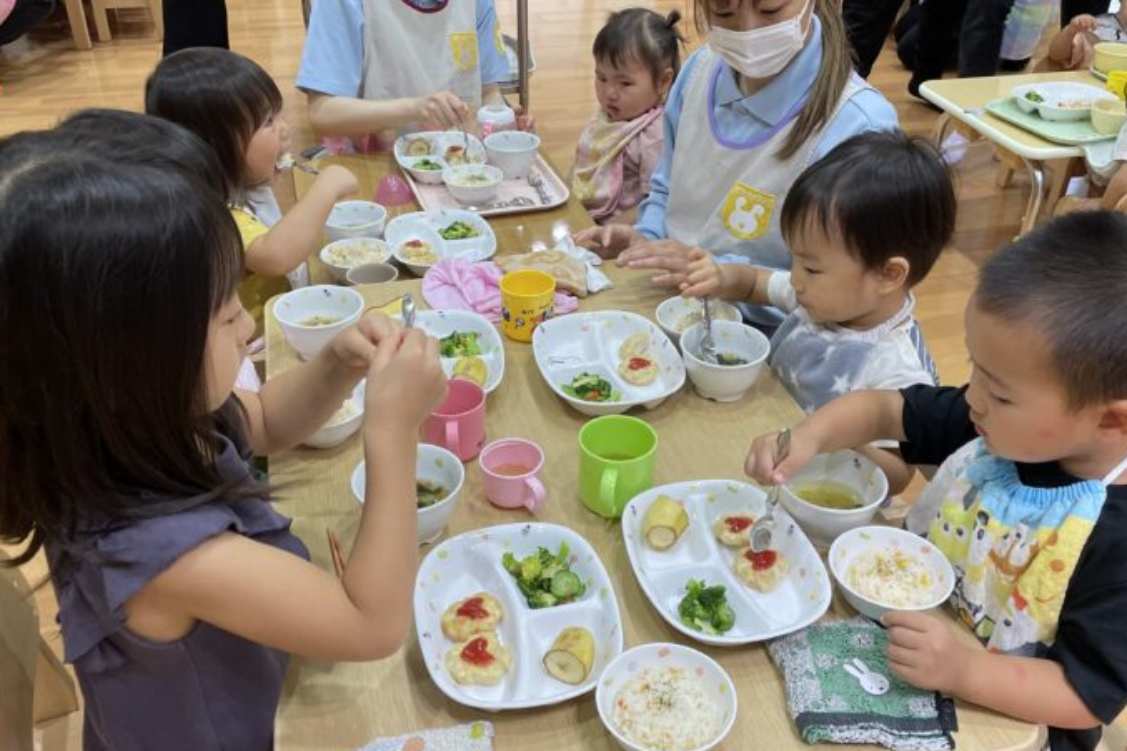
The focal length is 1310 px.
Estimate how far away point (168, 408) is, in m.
1.089
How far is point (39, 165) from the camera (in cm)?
101.9
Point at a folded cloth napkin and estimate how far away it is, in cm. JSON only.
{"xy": [848, 698], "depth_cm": 115.7}
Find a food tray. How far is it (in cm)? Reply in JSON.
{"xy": [518, 620], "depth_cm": 124.6}
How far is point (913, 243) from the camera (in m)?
1.587
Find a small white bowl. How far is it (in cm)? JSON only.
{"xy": [656, 660], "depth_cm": 118.6}
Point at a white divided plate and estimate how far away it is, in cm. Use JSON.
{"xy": [718, 560], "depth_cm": 133.0}
